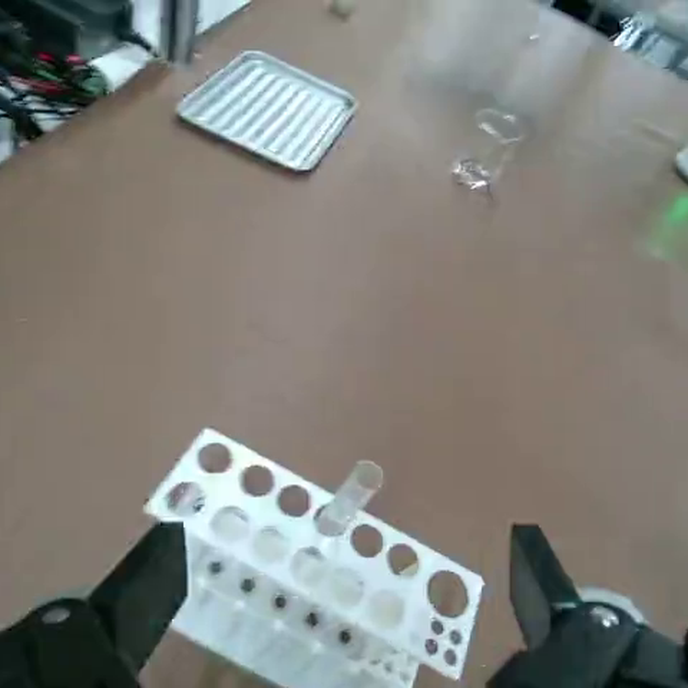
Where does the test tube at pixel <347, 498> sit, left or right, with respect to the gripper? Answer: left
